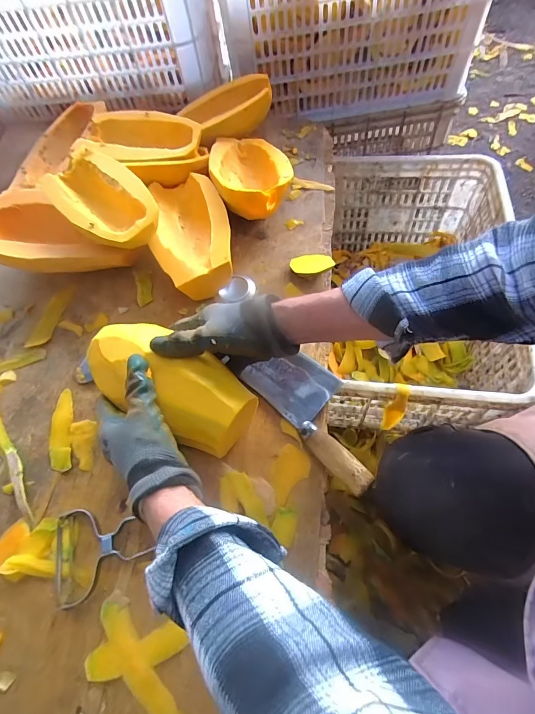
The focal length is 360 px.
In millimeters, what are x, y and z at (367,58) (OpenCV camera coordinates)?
(208, -618, 751)

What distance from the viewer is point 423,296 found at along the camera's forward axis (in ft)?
1.03

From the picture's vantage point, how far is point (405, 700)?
7.81 inches

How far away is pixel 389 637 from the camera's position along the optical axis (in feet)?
1.98

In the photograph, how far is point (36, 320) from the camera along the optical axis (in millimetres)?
548

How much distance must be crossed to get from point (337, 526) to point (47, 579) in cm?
47.5

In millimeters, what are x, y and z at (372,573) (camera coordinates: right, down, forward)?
(187, 383, 643)

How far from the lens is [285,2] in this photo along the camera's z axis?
0.66 metres

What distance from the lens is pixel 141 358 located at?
367 millimetres

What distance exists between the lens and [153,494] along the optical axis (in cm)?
30.2

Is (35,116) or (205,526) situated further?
(35,116)

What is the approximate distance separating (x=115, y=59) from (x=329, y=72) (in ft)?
1.41

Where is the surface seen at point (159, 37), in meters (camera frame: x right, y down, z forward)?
(-0.204, -0.603, 0.685)

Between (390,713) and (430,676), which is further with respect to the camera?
(430,676)

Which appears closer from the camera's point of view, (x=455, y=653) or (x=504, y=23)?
(x=455, y=653)

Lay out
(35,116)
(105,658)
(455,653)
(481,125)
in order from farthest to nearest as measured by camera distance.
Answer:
1. (481,125)
2. (35,116)
3. (105,658)
4. (455,653)

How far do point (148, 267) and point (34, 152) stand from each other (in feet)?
1.15

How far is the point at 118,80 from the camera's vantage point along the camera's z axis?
753 millimetres

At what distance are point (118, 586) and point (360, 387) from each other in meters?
0.38

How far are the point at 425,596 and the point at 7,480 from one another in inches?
26.15

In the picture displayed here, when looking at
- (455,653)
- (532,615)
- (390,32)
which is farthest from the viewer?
(390,32)

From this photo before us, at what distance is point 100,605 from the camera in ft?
1.20

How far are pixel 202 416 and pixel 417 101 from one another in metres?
0.88
